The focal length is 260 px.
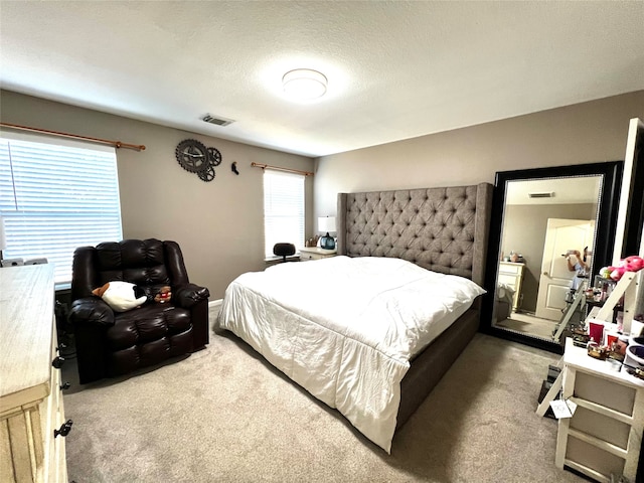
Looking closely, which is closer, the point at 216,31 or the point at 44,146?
the point at 216,31

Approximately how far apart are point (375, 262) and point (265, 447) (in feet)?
7.18

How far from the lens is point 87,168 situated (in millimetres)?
2617

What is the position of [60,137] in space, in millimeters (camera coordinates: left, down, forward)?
(2465, -983, 2436)

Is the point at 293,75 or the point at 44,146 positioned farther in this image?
the point at 44,146

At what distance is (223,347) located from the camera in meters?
2.55

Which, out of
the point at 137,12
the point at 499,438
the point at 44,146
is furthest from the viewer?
the point at 44,146

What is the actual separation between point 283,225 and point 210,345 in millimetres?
2237

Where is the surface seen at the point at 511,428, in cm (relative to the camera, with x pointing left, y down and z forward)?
(-119, 117, 162)

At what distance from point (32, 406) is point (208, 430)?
140cm

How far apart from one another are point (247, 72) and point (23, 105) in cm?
210

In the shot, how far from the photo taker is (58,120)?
2.42 m

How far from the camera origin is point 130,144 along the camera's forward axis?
9.17 feet

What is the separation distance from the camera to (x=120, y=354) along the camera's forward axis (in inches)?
78.2

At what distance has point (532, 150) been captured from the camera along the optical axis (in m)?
2.52

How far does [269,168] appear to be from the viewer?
3998mm

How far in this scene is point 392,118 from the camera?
2676mm

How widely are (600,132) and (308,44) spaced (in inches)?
100

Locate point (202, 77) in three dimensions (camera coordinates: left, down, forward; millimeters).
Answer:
(894, -1226, 1935)

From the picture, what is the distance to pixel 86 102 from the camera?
94.4 inches

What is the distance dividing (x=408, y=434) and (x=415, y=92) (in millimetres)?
2473

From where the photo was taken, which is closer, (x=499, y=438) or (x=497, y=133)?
(x=499, y=438)

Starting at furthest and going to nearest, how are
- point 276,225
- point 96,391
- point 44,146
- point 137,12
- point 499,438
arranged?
1. point 276,225
2. point 44,146
3. point 96,391
4. point 499,438
5. point 137,12
